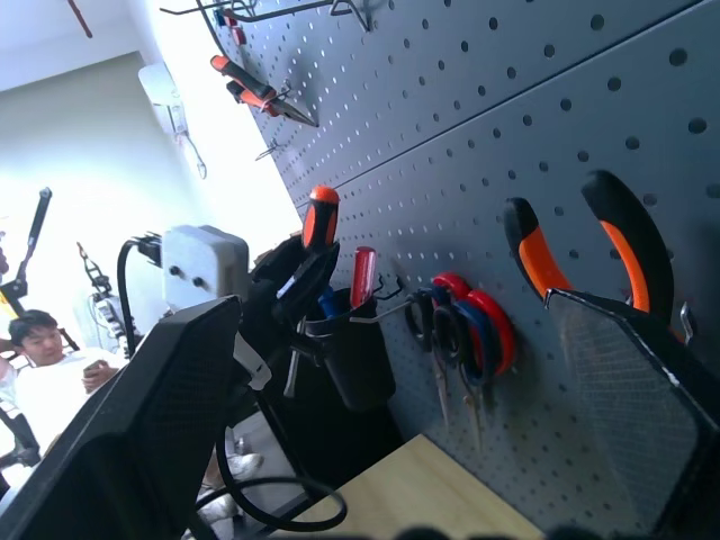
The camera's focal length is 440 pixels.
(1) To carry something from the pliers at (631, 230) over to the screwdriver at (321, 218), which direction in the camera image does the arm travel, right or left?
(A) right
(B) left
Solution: (B)
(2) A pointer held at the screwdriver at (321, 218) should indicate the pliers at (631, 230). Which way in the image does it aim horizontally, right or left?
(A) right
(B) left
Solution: (A)
